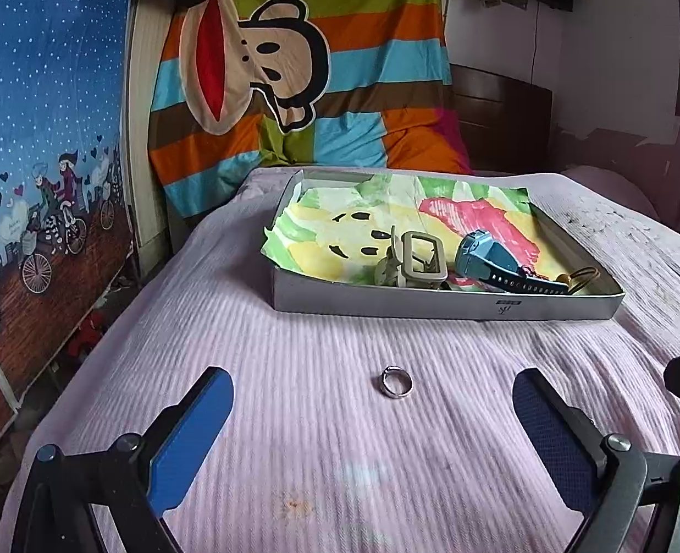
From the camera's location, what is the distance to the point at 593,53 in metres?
1.041

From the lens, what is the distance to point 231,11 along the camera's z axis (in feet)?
3.395

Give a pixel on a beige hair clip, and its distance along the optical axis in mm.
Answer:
[418, 259], 270 mm

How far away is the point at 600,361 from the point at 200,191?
4.229ft

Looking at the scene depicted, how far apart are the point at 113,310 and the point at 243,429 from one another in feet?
3.764

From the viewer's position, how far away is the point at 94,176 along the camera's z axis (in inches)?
28.42

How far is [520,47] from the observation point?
4.254 feet

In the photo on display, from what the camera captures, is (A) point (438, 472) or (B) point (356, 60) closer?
(A) point (438, 472)

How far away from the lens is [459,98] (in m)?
1.426

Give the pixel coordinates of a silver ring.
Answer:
(396, 382)

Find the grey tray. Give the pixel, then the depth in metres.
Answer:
[434, 303], 0.238 metres

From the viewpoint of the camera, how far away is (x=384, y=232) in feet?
1.199

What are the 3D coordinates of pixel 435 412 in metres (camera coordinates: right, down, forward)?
(0.054, 0.079, 0.178)

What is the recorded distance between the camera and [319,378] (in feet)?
0.612

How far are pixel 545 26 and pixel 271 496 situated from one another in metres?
2.157

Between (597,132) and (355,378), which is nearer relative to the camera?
(355,378)

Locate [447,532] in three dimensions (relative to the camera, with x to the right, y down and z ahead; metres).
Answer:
(0.045, 0.115, 0.114)

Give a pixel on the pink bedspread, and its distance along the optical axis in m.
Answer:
[324, 470], 0.138 m

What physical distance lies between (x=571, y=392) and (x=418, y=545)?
163mm

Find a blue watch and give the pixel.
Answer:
(489, 262)

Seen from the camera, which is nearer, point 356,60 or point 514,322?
point 514,322

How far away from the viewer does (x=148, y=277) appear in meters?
1.252
